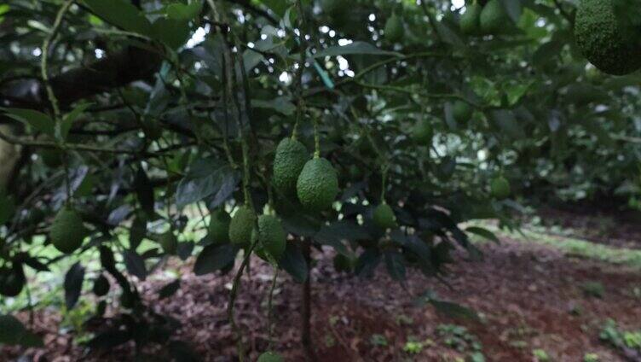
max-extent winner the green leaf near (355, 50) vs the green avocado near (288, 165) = The green leaf.
